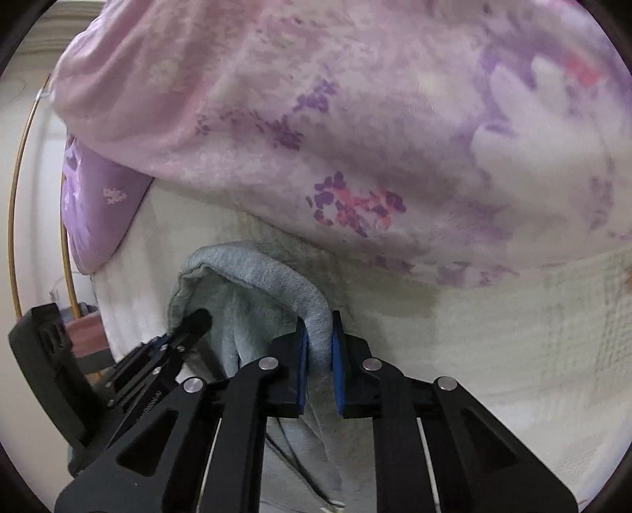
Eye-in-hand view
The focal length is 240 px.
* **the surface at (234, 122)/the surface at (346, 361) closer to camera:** surface at (346, 361)
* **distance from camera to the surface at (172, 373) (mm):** 124
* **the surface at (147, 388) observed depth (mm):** 104
